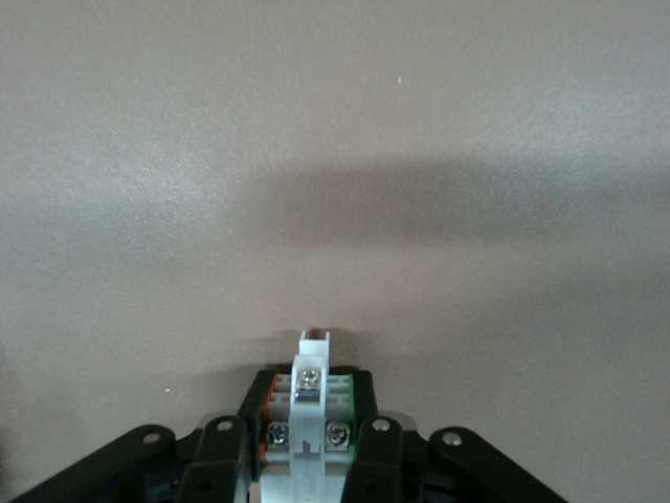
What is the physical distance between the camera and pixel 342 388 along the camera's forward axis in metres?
0.143

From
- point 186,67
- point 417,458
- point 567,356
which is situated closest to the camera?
point 417,458

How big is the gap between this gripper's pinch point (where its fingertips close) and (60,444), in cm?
10.5

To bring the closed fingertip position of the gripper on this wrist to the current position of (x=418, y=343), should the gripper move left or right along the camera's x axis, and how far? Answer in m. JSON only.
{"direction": "right", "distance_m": 0.042}

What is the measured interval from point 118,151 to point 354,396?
0.122m

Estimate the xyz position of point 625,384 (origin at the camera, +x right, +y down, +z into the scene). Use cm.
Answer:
(11.8, 5.3, 16.6)

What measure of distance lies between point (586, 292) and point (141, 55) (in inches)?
7.43

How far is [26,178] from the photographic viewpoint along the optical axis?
0.148 m

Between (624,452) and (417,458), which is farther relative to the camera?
(624,452)

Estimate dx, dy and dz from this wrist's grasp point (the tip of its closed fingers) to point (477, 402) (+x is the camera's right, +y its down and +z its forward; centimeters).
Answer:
(6.8, -0.2, 0.1)

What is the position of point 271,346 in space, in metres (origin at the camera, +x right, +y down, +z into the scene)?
(-0.026, 0.036, 0.160)

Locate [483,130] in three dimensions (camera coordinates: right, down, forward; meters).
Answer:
(0.053, -0.046, 0.148)

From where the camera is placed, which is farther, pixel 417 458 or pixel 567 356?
pixel 567 356

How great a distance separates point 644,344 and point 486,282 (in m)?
0.071

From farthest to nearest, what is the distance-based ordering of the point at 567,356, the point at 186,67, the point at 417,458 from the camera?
1. the point at 567,356
2. the point at 186,67
3. the point at 417,458

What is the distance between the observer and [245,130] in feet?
0.481

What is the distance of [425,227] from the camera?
0.154m

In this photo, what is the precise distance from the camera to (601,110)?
0.148 m

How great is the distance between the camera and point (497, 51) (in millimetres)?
144

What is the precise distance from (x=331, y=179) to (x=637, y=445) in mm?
169

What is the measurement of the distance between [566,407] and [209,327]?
14.9cm

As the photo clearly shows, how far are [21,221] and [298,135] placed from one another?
10.8cm

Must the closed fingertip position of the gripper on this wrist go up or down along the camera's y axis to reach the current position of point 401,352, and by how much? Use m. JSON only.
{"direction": "up", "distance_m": 0.024}

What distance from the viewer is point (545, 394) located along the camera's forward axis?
0.165 metres

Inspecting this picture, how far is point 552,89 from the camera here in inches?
5.77

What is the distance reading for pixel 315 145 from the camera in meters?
0.148

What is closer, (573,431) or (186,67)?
(186,67)
